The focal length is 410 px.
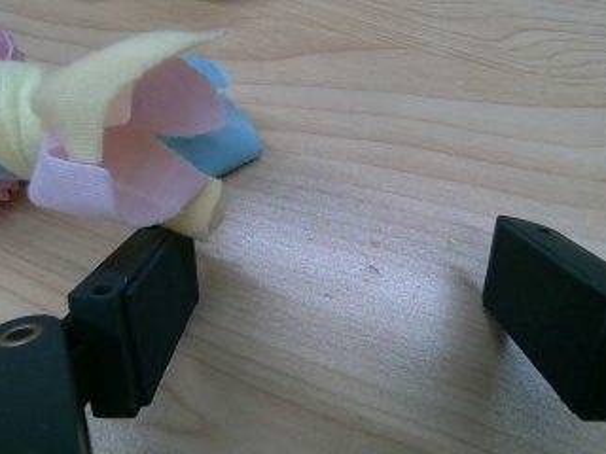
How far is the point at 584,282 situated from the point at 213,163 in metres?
0.088

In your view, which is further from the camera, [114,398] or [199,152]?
[199,152]

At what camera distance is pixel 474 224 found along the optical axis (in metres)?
0.111

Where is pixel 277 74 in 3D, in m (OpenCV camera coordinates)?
(-0.009, -0.052, 0.139)

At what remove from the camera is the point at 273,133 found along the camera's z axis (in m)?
0.127

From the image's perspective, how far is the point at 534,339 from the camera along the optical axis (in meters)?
0.074

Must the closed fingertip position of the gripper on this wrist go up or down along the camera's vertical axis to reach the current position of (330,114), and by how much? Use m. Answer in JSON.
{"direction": "up", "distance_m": 0.042}

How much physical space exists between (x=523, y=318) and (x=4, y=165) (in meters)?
0.111

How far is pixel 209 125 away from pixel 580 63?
0.443 ft

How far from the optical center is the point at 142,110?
0.245 ft

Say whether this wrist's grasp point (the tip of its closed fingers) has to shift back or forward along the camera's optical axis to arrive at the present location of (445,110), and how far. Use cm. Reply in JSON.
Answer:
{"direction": "forward", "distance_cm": 1.9}

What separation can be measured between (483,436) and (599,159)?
0.089m

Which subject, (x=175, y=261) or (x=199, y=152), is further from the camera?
(x=199, y=152)

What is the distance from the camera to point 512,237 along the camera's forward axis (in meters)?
0.080

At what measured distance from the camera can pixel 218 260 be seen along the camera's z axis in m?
0.108

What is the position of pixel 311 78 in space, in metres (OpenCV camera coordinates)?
(0.003, -0.050, 0.138)

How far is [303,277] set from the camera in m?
0.105

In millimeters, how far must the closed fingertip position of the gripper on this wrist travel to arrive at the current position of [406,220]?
20

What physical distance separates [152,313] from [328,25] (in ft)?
0.413

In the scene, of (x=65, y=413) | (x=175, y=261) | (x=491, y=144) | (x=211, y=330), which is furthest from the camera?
(x=491, y=144)

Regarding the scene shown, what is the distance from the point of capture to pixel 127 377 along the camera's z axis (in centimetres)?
6.2

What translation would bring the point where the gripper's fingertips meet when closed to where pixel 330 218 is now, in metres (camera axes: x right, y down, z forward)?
(-0.003, -0.009, 0.001)

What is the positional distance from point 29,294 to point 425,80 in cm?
13.2

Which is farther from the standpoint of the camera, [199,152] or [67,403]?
[199,152]

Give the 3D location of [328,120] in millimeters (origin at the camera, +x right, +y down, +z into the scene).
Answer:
(8, -34, 129)

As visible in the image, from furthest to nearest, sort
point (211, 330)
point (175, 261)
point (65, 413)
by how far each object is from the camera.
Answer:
point (211, 330)
point (175, 261)
point (65, 413)

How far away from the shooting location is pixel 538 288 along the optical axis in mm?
73
